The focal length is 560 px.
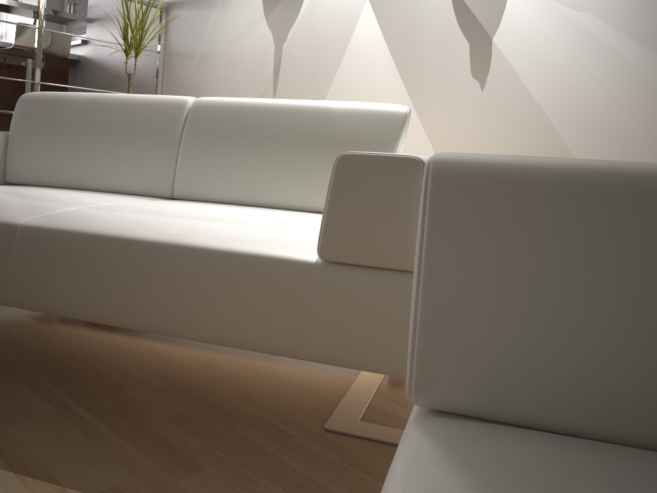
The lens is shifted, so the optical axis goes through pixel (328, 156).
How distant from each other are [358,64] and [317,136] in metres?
0.96

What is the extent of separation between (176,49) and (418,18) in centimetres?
183

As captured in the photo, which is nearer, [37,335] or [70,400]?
[70,400]

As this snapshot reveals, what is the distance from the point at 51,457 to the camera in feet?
3.29

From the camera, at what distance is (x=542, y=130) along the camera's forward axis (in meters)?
2.00

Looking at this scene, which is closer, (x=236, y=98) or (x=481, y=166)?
(x=481, y=166)

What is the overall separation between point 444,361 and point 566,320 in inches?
3.7

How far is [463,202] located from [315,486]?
0.76 meters

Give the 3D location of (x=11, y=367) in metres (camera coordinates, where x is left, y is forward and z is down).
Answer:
(0.78, 1.38, 0.52)

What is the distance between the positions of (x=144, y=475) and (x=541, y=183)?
89 centimetres

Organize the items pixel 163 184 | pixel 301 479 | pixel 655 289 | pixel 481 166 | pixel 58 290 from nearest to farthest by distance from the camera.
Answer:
1. pixel 655 289
2. pixel 481 166
3. pixel 301 479
4. pixel 58 290
5. pixel 163 184

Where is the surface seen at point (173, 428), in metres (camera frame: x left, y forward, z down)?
(0.31, 1.13, 0.55)

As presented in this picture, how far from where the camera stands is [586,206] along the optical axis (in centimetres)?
41

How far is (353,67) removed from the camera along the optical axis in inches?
102

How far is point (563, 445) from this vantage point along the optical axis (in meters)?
0.37

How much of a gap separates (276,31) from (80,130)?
1306mm

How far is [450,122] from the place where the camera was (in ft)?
7.38

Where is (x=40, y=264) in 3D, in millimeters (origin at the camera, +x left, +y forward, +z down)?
(617, 1202, 231)

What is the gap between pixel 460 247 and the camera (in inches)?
17.1

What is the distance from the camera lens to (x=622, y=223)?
405 mm

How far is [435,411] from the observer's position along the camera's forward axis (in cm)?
44

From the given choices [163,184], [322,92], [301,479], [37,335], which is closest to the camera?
[301,479]
